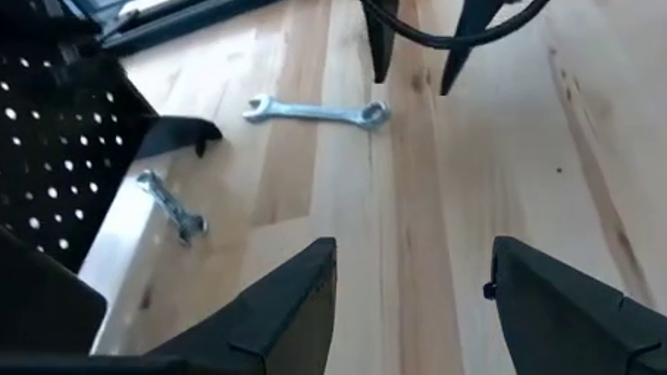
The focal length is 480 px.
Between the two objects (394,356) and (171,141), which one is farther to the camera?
(171,141)

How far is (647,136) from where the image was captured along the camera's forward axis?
0.243 meters

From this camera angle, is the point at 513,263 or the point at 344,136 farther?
the point at 344,136

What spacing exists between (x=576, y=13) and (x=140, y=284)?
362mm

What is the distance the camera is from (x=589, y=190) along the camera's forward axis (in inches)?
9.38

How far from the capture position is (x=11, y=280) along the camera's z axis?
20.9 centimetres

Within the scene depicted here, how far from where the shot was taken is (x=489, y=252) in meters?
0.241

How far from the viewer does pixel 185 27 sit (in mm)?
580

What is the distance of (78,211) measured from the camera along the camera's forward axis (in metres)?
0.348

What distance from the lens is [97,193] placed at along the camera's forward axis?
0.364 m

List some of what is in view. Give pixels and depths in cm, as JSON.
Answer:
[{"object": "silver wrench", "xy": [316, 113], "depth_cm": 37.2}, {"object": "peg board", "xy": [8, 150], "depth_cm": 30.9}]

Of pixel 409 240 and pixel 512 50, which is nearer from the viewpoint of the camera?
pixel 409 240

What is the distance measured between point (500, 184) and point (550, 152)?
0.035 meters

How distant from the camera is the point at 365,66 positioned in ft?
1.287

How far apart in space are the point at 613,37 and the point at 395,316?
0.234 metres

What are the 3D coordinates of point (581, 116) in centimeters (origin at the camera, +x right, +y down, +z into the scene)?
(14.8, -4.2, 27.0)

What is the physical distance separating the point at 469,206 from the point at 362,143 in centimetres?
9.9

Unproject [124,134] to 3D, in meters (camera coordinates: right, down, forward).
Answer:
(-0.166, -0.043, 0.396)
